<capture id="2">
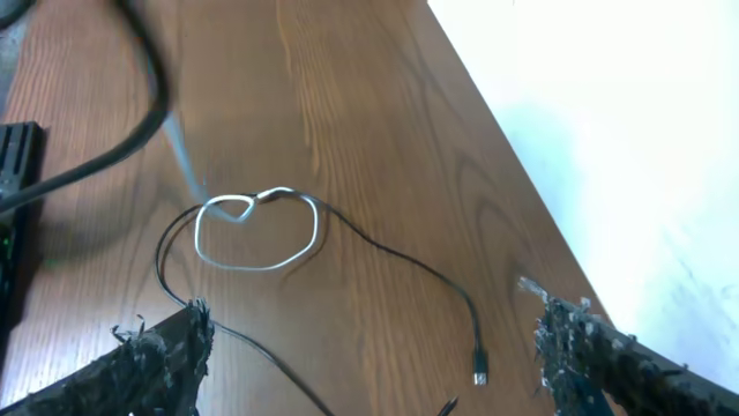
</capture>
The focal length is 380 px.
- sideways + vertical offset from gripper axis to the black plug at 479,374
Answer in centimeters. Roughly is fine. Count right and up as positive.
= (14, -31)
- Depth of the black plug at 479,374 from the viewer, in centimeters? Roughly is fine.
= 46
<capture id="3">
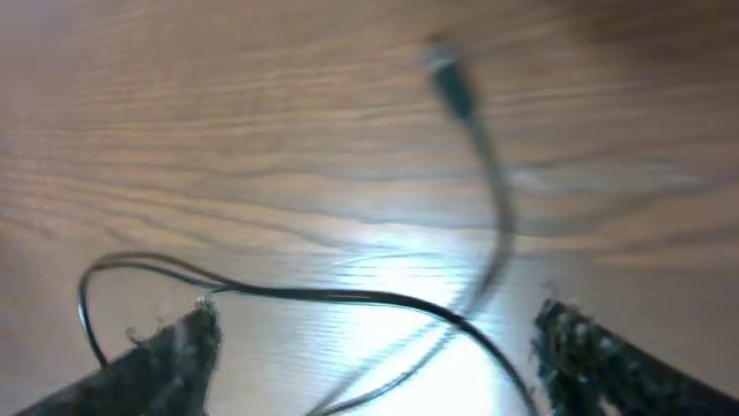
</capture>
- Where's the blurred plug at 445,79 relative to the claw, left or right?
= right
